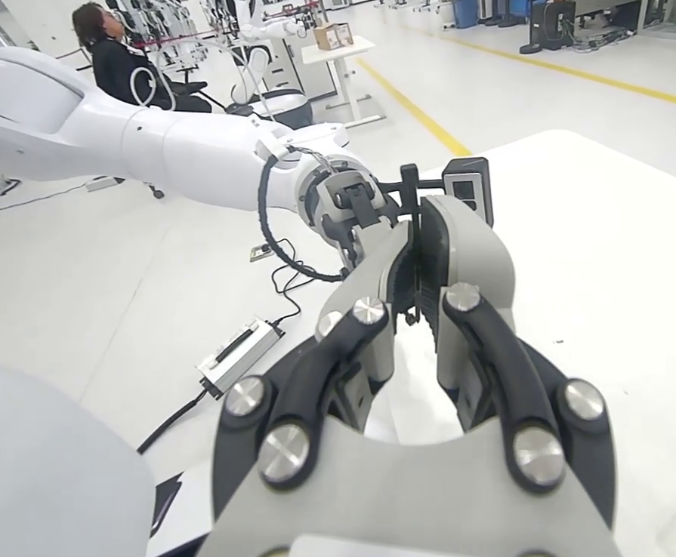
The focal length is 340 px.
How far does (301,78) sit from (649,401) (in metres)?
3.786

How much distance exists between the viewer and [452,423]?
365 millimetres

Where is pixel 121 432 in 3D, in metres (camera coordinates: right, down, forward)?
(-0.674, 0.475, 1.425)

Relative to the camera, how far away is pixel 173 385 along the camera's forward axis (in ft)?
4.860

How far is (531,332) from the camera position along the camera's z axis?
39.0cm

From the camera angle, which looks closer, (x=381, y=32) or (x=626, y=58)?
(x=626, y=58)

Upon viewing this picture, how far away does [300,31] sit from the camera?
7.950 feet

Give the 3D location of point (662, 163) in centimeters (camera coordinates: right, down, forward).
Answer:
(167.5, -57.4, 134.1)

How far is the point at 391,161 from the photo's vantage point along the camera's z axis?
2149mm

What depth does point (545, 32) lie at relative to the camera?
2.678 m

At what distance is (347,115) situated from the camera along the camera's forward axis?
9.576ft

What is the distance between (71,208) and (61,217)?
134 millimetres

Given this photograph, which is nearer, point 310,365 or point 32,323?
point 310,365

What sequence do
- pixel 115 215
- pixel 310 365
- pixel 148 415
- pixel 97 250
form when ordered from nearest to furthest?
pixel 310 365 < pixel 148 415 < pixel 97 250 < pixel 115 215

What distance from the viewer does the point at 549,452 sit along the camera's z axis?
57 mm

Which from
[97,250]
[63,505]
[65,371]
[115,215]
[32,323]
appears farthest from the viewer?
[115,215]

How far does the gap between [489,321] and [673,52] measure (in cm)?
389.2

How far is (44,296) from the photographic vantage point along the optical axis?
7.424 feet

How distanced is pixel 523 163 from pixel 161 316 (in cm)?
168.7

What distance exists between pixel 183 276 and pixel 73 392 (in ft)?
1.891

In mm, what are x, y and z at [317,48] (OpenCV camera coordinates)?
(-184, -1944, 2653)

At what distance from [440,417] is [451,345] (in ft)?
1.064

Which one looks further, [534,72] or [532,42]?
[532,42]
